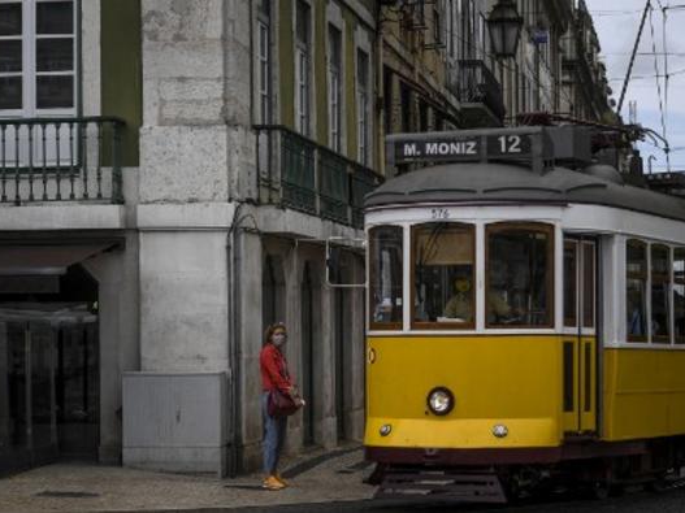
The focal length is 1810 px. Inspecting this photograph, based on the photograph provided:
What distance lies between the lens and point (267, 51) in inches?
853

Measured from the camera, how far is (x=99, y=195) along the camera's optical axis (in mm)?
19172

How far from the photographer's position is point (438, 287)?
1512 centimetres

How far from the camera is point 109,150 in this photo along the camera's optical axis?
19.2m

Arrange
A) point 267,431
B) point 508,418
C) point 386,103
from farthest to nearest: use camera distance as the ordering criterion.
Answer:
point 386,103, point 267,431, point 508,418

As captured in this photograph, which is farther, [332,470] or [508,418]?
[332,470]

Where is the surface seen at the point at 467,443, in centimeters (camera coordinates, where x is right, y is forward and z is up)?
(101, 1464, -152)

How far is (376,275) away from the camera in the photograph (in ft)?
50.9

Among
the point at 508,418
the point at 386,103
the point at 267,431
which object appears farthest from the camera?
the point at 386,103

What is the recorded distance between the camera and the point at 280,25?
72.2 ft

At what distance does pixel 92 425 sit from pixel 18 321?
1418mm

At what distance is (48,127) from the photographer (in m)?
19.3

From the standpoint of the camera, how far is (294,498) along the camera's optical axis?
668 inches

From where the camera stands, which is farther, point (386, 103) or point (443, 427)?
point (386, 103)

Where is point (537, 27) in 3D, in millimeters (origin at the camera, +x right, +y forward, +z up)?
(5930, 54985, 6958)

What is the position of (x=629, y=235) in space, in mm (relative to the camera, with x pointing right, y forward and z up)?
(2526, 15908, 183)

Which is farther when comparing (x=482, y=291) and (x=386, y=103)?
(x=386, y=103)

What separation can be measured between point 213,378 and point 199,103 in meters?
2.93

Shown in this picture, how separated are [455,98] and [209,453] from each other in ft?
65.1

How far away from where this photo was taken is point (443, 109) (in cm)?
3468

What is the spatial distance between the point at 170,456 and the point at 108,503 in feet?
8.40

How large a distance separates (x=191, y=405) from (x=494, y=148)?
188 inches

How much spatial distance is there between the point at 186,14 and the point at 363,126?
865cm
